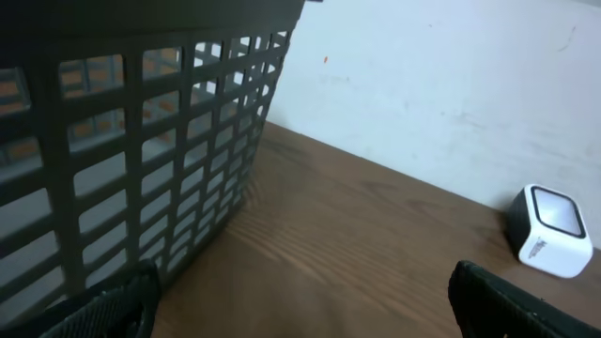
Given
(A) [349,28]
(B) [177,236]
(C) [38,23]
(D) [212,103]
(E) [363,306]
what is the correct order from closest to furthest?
(C) [38,23]
(D) [212,103]
(B) [177,236]
(E) [363,306]
(A) [349,28]

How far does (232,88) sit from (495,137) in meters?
0.51

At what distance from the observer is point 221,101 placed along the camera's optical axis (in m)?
0.21

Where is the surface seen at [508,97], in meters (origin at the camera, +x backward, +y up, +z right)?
(-0.506, 0.121, 0.344)

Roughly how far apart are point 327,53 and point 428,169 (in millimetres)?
302

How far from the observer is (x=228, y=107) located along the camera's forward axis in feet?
0.73

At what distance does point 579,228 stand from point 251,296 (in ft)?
1.60

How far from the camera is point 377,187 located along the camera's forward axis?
0.55m

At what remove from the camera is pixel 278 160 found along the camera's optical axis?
0.55 m

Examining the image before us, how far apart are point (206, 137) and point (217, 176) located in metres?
0.06

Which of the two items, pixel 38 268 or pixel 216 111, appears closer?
pixel 38 268

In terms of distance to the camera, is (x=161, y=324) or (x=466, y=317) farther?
(x=161, y=324)

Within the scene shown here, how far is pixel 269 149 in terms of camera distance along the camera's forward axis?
575 millimetres

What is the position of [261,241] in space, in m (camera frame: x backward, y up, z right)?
(-0.372, -0.088, -0.051)

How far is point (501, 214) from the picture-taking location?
22.71 inches

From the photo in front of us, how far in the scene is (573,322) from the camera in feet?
0.20

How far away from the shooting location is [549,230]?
17.25 inches
